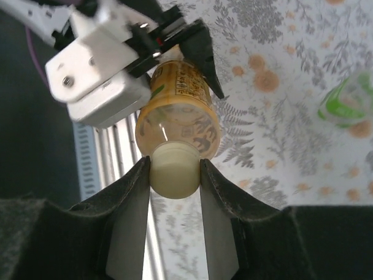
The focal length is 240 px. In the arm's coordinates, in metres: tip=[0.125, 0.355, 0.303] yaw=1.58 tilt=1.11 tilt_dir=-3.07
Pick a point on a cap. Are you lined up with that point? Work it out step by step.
Cap: at (175, 182)
Going straight down, the gripper lands at: (175, 162)
Offset right in the picture ~ 0.001 m
Offset up in the picture ~ -0.012 m
Picture right, in the arm's axes = (cos(yaw), sin(yaw)) = (cos(1.58), sin(1.58)) = (-0.009, 1.000)
Picture up, in the arm's axes = (-sin(yaw), cos(yaw)) = (-1.000, -0.009)
Move = offset right * picture right + offset up * picture up = 0.001 * (-0.009, 1.000) + (-0.012) * (-1.000, -0.009) = (0.012, 0.001) m
Target = tip + move = (0.125, 0.355) + (0.012, 0.001) = (0.137, 0.356) m
Length of the move = sqrt(0.012**2 + 0.001**2) = 0.012 m
Lined up (within 0.02 m)? 0.012 < 0.02, so yes
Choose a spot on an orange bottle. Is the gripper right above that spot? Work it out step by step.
Orange bottle: at (178, 117)
Going straight down, the gripper lands at: (175, 162)
Offset right in the picture ~ 0.000 m
Offset up in the picture ~ 0.032 m
Picture right, in the arm's axes = (cos(yaw), sin(yaw)) = (cos(1.58), sin(1.58)) = (-0.009, 1.000)
Picture up, in the arm's axes = (-sin(yaw), cos(yaw)) = (-1.000, -0.009)
Move = offset right * picture right + offset up * picture up = 0.000 * (-0.009, 1.000) + 0.032 * (-1.000, -0.009) = (-0.032, 0.000) m
Target = tip + move = (0.125, 0.355) + (-0.032, 0.000) = (0.093, 0.355) m
Length of the move = sqrt((-0.032)**2 + 0.000**2) = 0.032 m
Lined up (within 0.02 m)? 0.032 >= 0.02, so no
